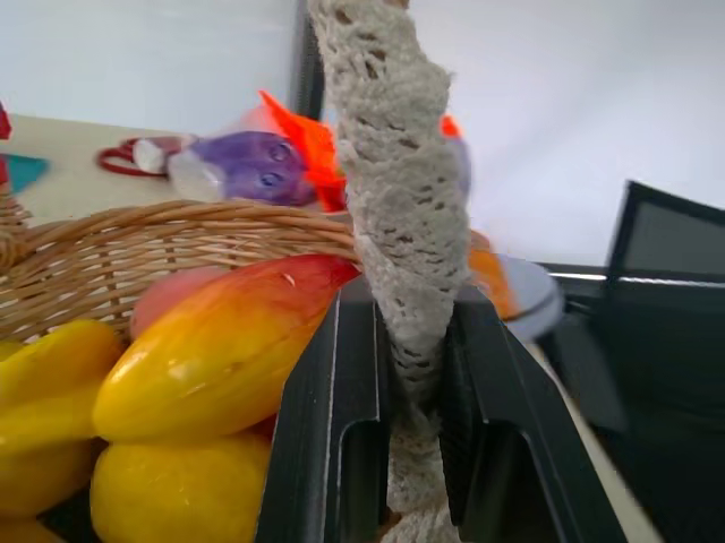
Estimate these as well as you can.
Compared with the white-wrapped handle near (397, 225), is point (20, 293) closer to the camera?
no
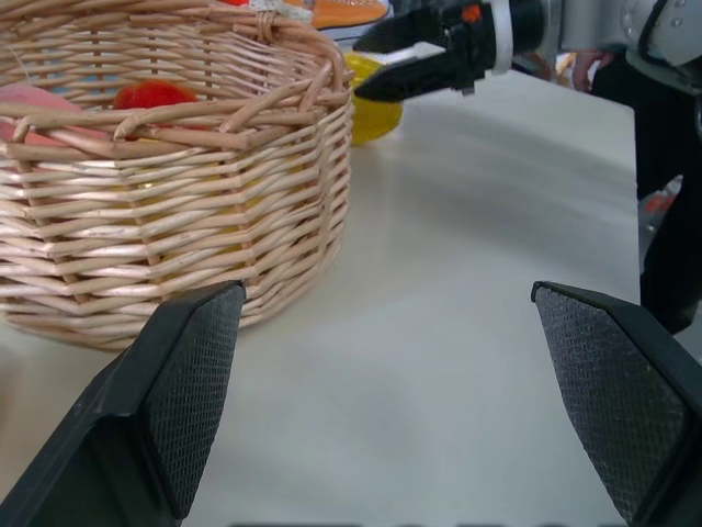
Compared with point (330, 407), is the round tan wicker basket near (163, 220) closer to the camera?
yes
